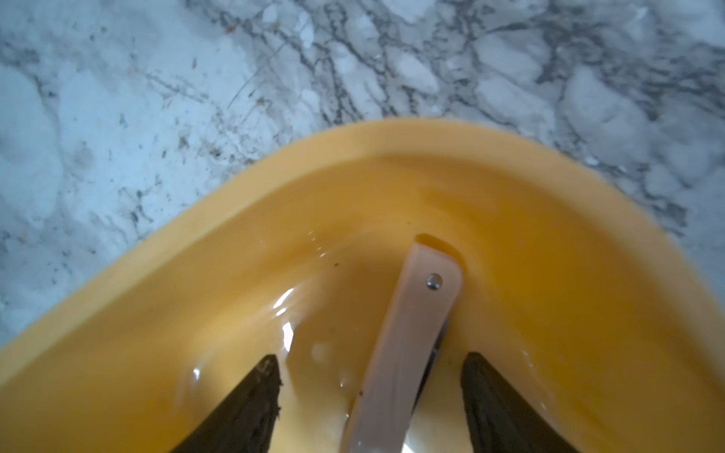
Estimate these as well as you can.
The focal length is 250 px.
1. Does the direction the gripper faces take it within 5 cm of the pale beige handle at (421, 304)?
[A] Yes
[B] No
[A]
2. Forward distance along the approach axis, fingertips to the pale beige handle at (421, 304)?
[A] 9.9 cm
[B] 2.7 cm
[C] 5.1 cm
[D] 1.4 cm
[D]
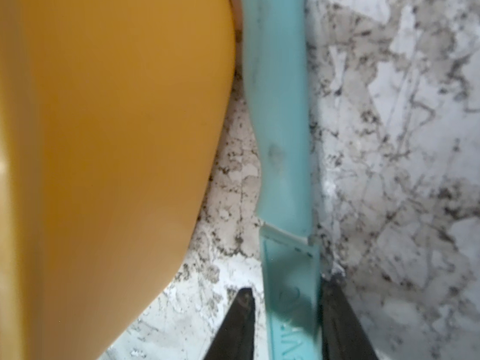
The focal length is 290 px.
3. Forward distance along the approach axis, fingertips to the teal fruit knife at (277, 4)?
1.3 cm
